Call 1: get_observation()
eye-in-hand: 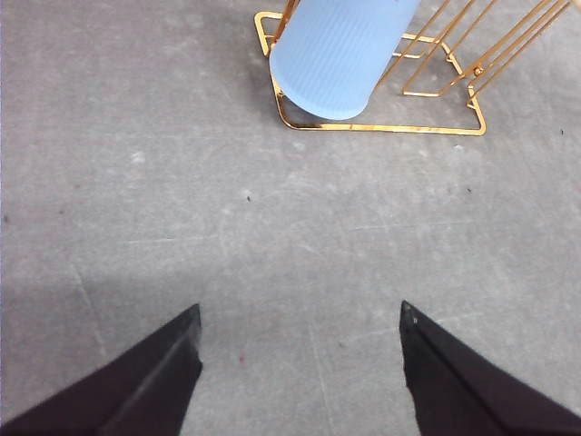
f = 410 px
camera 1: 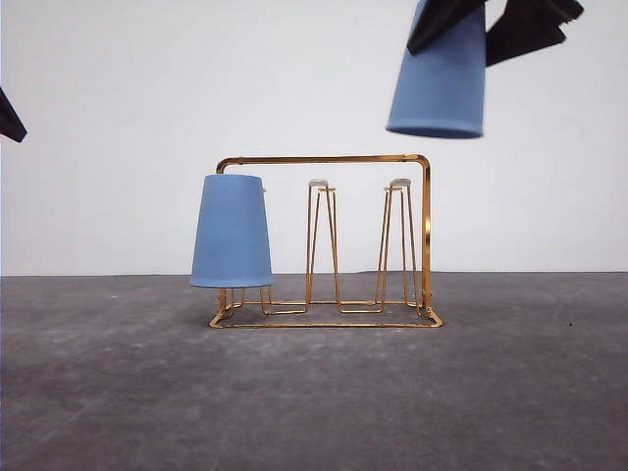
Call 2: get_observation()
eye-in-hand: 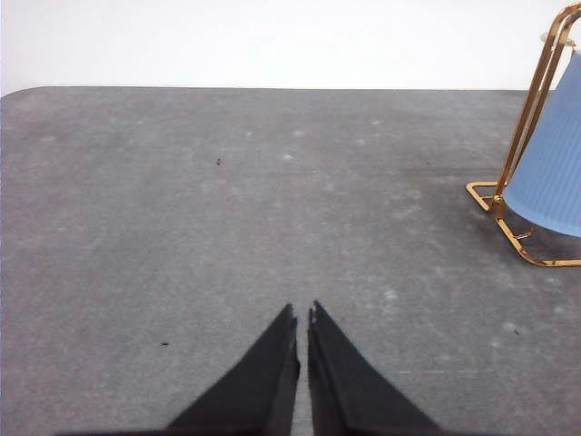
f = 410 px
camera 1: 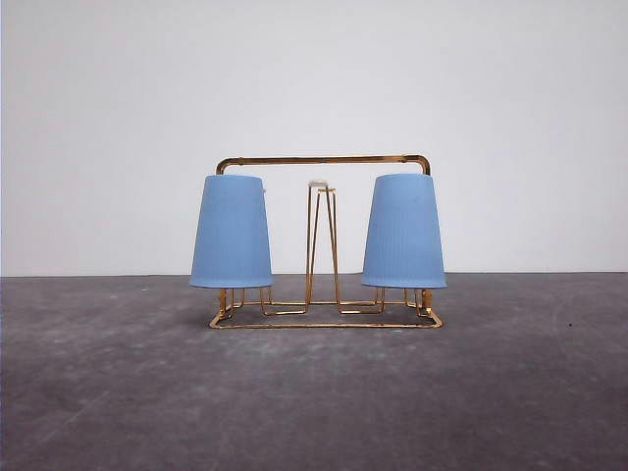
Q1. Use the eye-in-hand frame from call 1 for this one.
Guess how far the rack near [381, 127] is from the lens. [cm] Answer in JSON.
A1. {"answer_cm": 38.5}

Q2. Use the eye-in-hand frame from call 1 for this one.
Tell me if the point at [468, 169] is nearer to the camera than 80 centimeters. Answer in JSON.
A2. {"answer": true}

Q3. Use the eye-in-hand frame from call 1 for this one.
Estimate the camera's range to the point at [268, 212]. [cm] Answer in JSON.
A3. {"answer_cm": 30.6}

